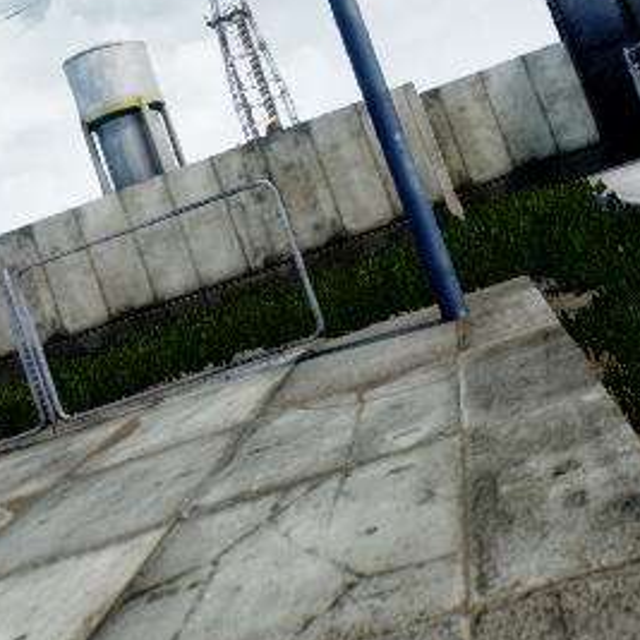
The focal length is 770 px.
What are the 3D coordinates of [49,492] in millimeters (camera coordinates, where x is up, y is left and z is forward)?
(-1466, 2454, 7638)

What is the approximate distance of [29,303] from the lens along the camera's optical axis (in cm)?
1944

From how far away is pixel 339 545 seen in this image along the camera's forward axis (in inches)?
164

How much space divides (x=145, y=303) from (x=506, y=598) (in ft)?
54.5

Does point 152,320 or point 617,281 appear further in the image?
point 152,320

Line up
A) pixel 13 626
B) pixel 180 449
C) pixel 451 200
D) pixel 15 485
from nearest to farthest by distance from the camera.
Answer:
pixel 13 626 → pixel 180 449 → pixel 15 485 → pixel 451 200

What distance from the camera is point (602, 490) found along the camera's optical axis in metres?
3.63

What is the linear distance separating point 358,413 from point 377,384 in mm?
686

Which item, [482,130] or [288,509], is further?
[482,130]

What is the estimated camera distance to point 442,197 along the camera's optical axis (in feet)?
56.5

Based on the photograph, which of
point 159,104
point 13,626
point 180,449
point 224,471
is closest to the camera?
point 13,626

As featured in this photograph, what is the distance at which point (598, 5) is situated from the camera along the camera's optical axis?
61.2ft

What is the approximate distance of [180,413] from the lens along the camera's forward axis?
29.3 ft

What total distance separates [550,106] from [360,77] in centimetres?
1319

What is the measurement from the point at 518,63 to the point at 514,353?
15337 mm

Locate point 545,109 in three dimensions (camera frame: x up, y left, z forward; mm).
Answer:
(5638, -6013, 19467)

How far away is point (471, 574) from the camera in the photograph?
341 cm

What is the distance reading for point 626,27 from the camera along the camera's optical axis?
18658 mm

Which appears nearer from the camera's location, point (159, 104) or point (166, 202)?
point (166, 202)

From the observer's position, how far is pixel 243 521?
16.4 feet

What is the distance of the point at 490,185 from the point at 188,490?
1586 centimetres

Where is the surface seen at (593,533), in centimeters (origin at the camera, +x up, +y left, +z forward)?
(-82, -112, 333)

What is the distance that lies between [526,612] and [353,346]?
6031 millimetres
